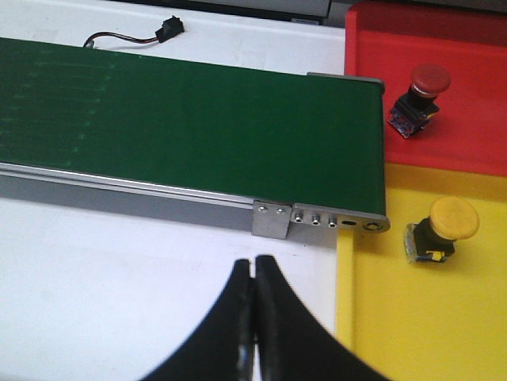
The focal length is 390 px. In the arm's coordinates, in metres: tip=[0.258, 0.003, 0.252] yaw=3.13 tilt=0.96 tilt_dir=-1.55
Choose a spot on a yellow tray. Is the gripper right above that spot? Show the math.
Yellow tray: at (425, 321)
Where the gripper would land: below the image
Gap right in the image ≈ 0.133 m
Gap up in the image ≈ 0.049 m
Image right, in the arm's axes = (cos(yaw), sin(yaw)) = (cos(3.13), sin(3.13)) = (-1.000, 0.012)
Image up, in the arm's axes = (-sin(yaw), cos(yaw)) = (-0.012, -1.000)
Move = gap right × image right + gap up × image up = 0.133 × (-1.000, 0.012) + 0.049 × (-0.012, -1.000) = (-0.134, -0.047) m
Goal = tip + move = (0.258, 0.003) + (-0.134, -0.047) = (0.124, -0.044) m
Length of the move = √((-0.134)² + (-0.047)²) = 0.142 m
Lined up (within 0.02 m)? 0.142 ≥ 0.02, so no
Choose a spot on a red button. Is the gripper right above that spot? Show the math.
Red button: at (430, 78)
Where the gripper would land: below the image
Gap right in the image ≈ 0.169 m
Gap up in the image ≈ 0.257 m
Image right, in the arm's axes = (cos(yaw), sin(yaw)) = (cos(3.13), sin(3.13)) = (-1.000, 0.012)
Image up, in the arm's axes = (-sin(yaw), cos(yaw)) = (-0.012, -1.000)
Move = gap right × image right + gap up × image up = 0.169 × (-1.000, 0.012) + 0.257 × (-0.012, -1.000) = (-0.172, -0.255) m
Goal = tip + move = (0.258, 0.003) + (-0.172, -0.255) = (0.086, -0.252) m
Length of the move = √((-0.172)² + (-0.255)²) = 0.308 m
Lined up (within 0.02 m)? 0.308 ≥ 0.02, so no
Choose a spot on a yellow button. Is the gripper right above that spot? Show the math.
Yellow button: at (453, 217)
Where the gripper would land: below the image
Gap right in the image ≈ 0.150 m
Gap up in the image ≈ 0.109 m
Image right, in the arm's axes = (cos(yaw), sin(yaw)) = (cos(3.13), sin(3.13)) = (-1.000, 0.012)
Image up, in the arm's axes = (-sin(yaw), cos(yaw)) = (-0.012, -1.000)
Move = gap right × image right + gap up × image up = 0.150 × (-1.000, 0.012) + 0.109 × (-0.012, -1.000) = (-0.151, -0.107) m
Goal = tip + move = (0.258, 0.003) + (-0.151, -0.107) = (0.107, -0.104) m
Length of the move = √((-0.151)² + (-0.107)²) = 0.185 m
Lined up (within 0.02 m)? 0.185 ≥ 0.02, so no
